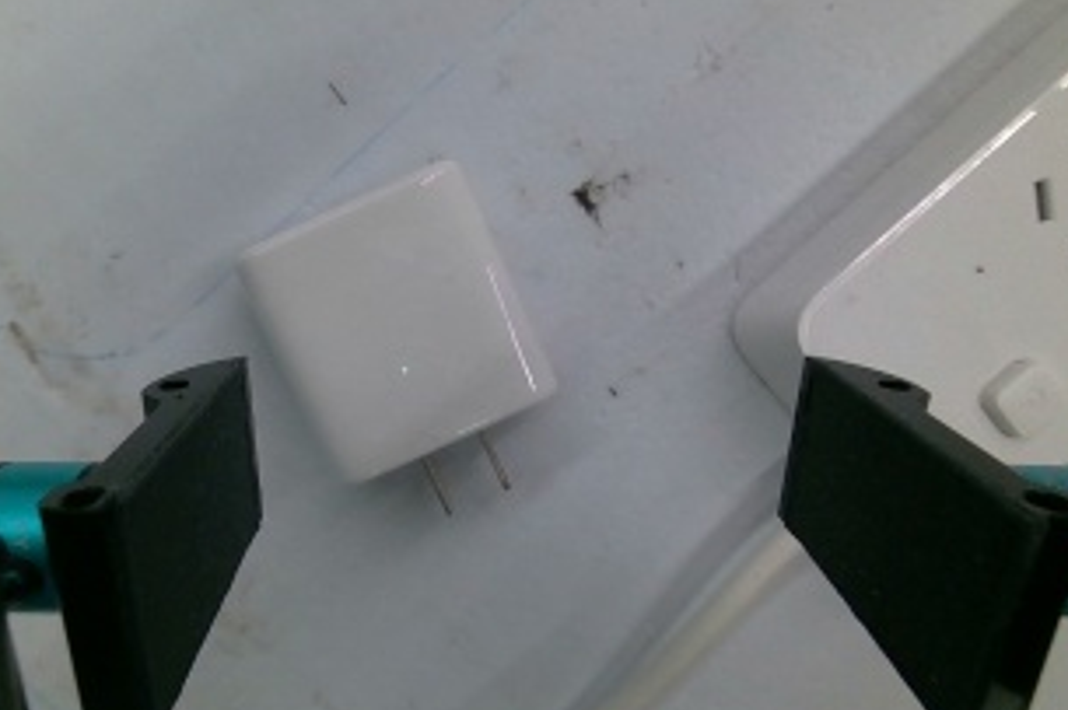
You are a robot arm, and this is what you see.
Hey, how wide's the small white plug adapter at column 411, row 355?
About 4.6cm.
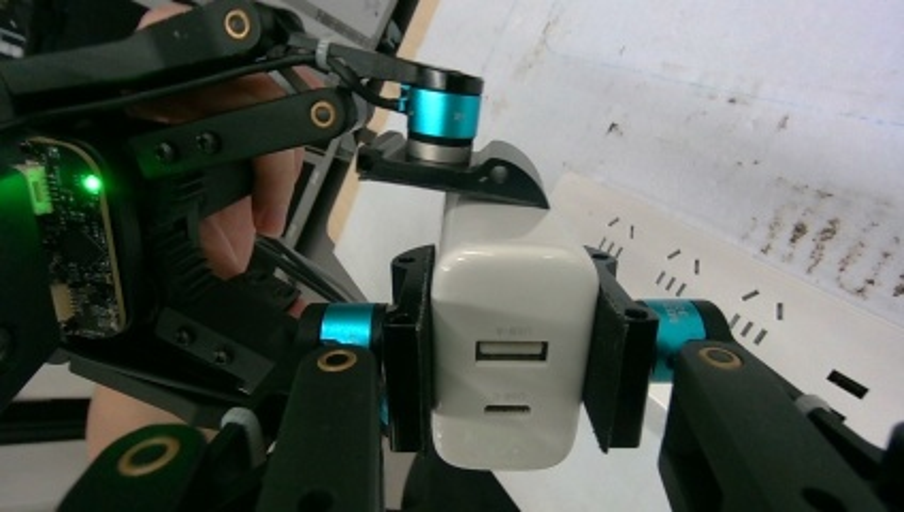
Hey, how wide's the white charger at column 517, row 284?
About 3.0cm.
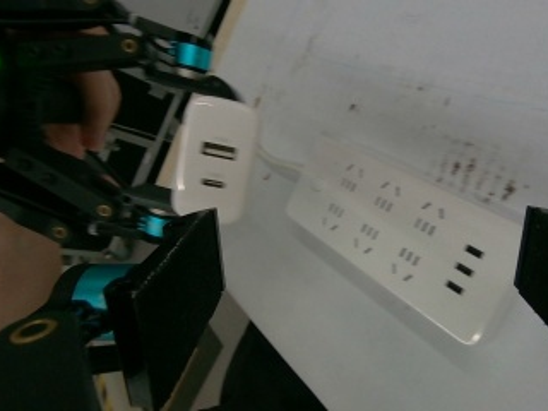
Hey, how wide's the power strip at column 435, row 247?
About 8.6cm.
